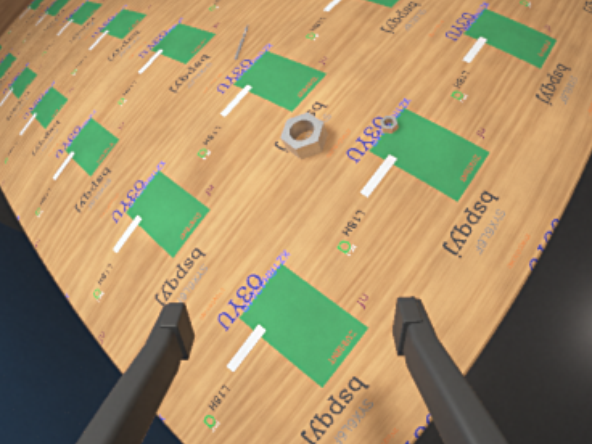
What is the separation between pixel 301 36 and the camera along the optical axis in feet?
1.281

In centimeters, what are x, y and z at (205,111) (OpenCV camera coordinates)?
(-9.1, -11.1, 38.5)

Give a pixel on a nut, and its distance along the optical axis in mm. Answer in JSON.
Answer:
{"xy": [298, 129], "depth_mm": 334}

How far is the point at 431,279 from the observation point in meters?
0.263

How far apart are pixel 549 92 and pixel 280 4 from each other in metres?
0.306

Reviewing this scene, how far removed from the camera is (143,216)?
0.357 metres

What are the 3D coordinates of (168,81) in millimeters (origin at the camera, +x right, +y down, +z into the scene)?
(-145, -162, 424)

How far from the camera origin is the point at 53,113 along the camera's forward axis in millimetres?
485

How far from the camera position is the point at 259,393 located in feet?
0.873

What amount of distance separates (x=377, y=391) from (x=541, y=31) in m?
0.366

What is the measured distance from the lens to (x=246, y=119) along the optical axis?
364 mm

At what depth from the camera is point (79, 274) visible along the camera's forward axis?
0.357 m

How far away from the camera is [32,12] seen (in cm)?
72.2
